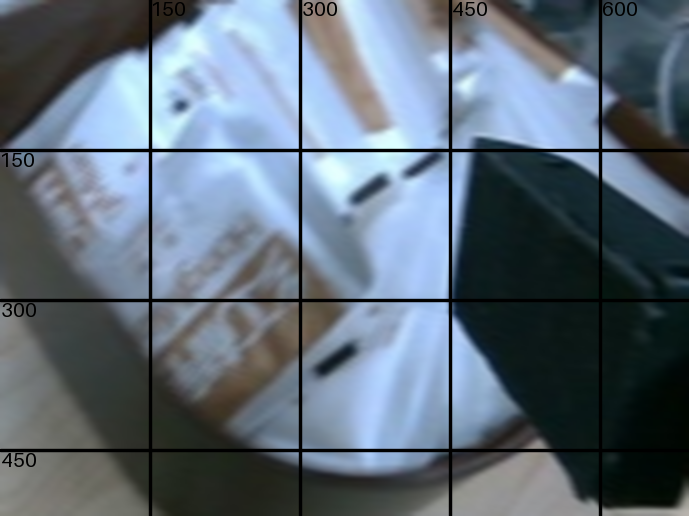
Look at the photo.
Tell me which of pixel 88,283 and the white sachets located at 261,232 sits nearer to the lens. pixel 88,283
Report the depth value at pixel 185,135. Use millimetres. 150
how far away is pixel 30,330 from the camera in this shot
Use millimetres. 173
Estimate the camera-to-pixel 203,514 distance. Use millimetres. 147
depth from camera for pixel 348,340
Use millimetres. 154
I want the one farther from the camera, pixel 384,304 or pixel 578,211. pixel 384,304
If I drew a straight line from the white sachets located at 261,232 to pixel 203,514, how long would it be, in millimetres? 54
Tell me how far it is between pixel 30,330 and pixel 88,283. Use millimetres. 67
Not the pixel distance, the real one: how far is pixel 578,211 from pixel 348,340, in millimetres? 71
